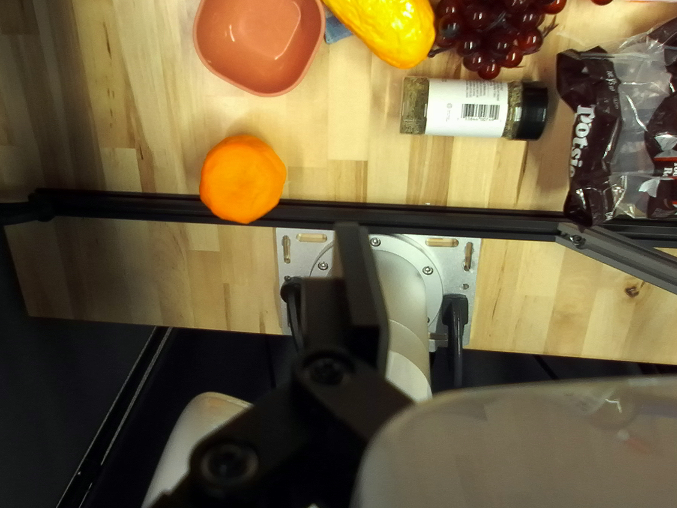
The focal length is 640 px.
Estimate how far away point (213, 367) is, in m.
1.06
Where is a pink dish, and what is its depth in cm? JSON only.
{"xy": [260, 25], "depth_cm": 49.9}
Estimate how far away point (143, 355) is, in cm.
106.9
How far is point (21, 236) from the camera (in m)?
0.66
